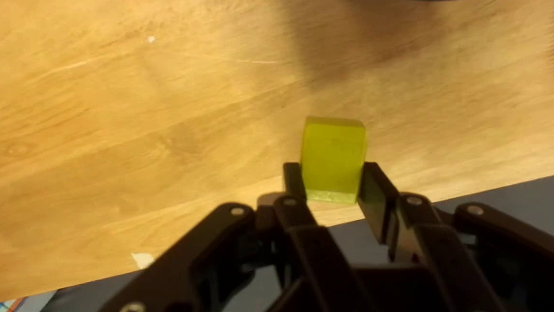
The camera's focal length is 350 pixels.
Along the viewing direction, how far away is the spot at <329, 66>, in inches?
around 10.0 inches
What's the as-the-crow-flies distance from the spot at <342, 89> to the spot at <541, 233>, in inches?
around 6.8 inches
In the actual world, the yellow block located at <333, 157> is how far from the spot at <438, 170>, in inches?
around 6.7 inches
